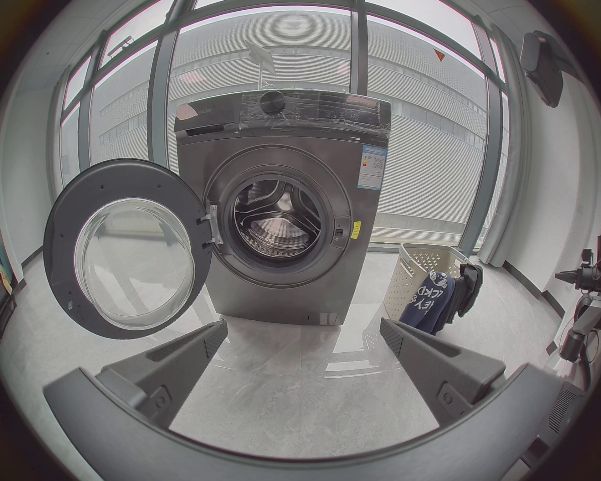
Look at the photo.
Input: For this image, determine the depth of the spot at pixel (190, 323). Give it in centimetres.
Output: The camera is 62.4cm from the spot at pixel (190, 323).
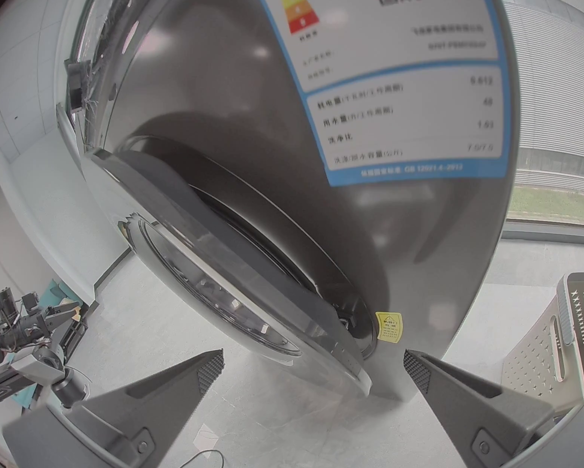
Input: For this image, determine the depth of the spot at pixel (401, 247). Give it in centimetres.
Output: The camera is 8.3cm from the spot at pixel (401, 247).
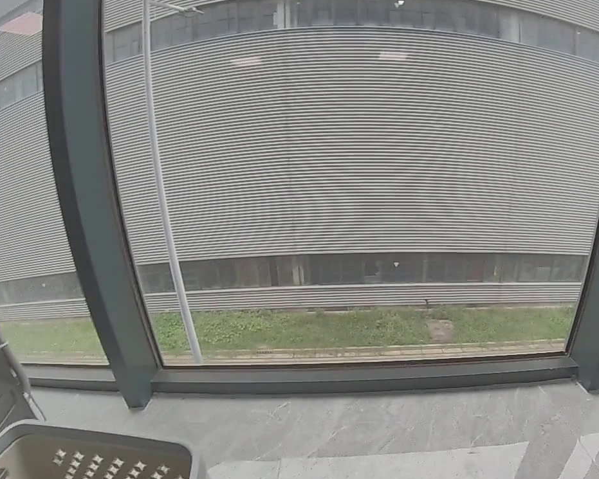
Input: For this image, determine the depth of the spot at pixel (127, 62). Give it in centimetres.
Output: The camera is 86.1cm from the spot at pixel (127, 62).
